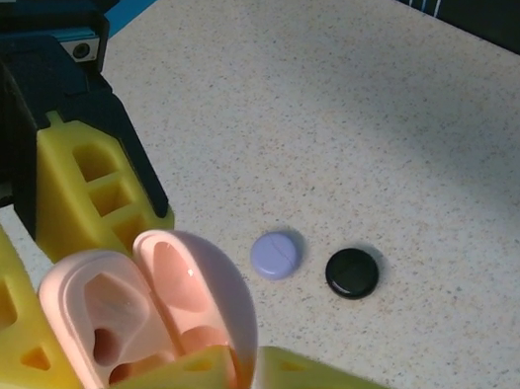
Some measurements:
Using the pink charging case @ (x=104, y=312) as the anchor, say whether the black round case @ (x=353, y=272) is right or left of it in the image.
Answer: right
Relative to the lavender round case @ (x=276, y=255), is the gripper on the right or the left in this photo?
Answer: left
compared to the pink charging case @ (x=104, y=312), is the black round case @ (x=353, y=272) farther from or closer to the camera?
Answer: farther
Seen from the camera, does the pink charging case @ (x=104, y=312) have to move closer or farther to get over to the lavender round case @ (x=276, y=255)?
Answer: farther
